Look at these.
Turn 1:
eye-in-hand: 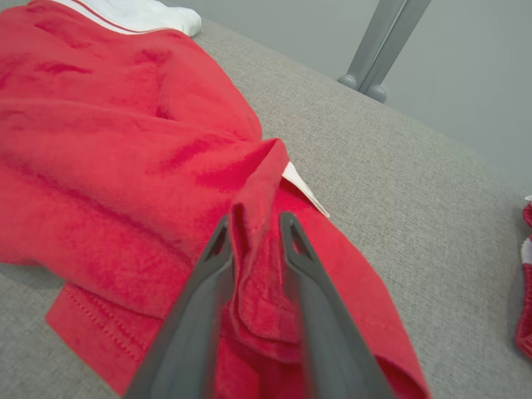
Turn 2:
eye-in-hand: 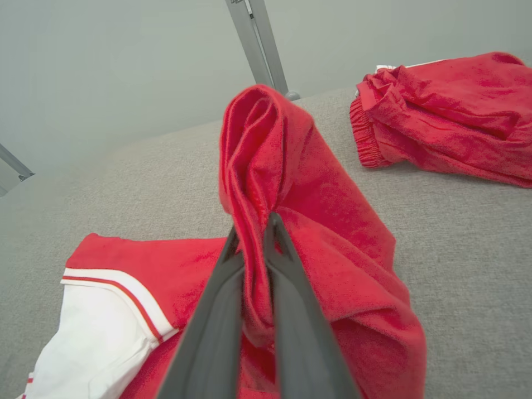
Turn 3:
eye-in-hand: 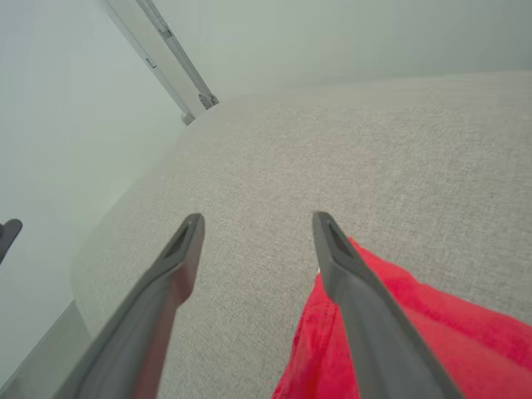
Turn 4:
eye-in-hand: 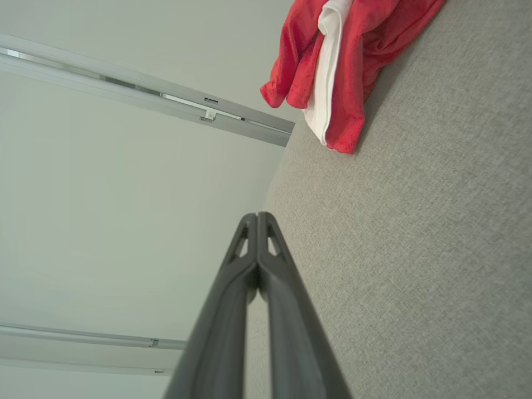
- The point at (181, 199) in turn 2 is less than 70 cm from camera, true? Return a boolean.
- true
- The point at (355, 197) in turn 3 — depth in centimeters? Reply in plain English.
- Relative to the camera, the point at (355, 197) in turn 3 sits at a depth of 24.3 cm.
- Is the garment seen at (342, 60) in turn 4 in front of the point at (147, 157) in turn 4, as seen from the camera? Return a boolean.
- true
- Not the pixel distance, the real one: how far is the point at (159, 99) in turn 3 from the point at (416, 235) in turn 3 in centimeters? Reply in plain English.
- The vector from the point at (159, 99) in turn 3 to the point at (416, 235) in turn 3 has a length of 81.9 cm.
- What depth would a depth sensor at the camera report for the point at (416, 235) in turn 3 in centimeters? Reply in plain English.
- The point at (416, 235) in turn 3 sits 19.8 cm from the camera.
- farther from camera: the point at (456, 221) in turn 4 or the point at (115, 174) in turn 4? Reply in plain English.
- Ranking the point at (456, 221) in turn 4 and the point at (115, 174) in turn 4 by depth, the farther comes out as the point at (115, 174) in turn 4.
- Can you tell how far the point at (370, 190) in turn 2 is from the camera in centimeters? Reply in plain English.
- The point at (370, 190) in turn 2 appears at a camera distance of 23.4 cm.
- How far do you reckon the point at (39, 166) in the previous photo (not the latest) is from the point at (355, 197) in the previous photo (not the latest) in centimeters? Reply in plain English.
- distance from the point at (39, 166) in the previous photo (not the latest) to the point at (355, 197) in the previous photo (not the latest) is roughly 72.1 cm
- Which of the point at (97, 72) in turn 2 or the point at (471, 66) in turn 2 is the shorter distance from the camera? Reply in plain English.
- Checking the point at (97, 72) in turn 2 against the point at (471, 66) in turn 2, the one with less depth is the point at (471, 66) in turn 2.
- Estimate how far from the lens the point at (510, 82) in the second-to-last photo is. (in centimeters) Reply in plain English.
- The point at (510, 82) in the second-to-last photo lies at roughly 25.4 cm from the camera.
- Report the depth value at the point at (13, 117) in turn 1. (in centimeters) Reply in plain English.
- From the lens, the point at (13, 117) in turn 1 is about 13.0 cm away.
